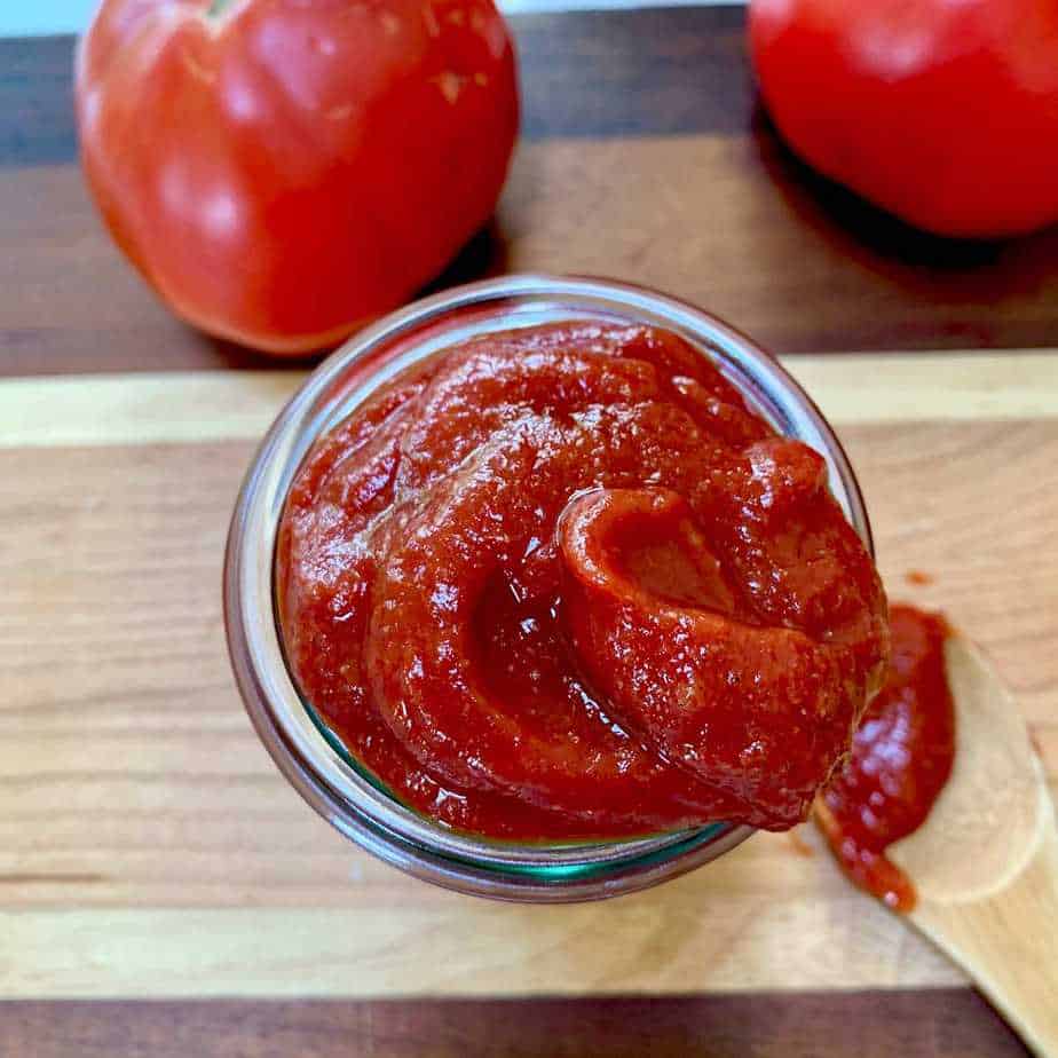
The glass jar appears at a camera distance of 22.7 cm.
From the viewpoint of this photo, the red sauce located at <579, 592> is 19.6 cm away.
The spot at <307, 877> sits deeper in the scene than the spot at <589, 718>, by 5.3 cm.
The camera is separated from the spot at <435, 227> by 27.2 cm.
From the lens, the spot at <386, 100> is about 25.4 cm away.
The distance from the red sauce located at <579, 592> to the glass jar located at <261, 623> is 5.2 cm.
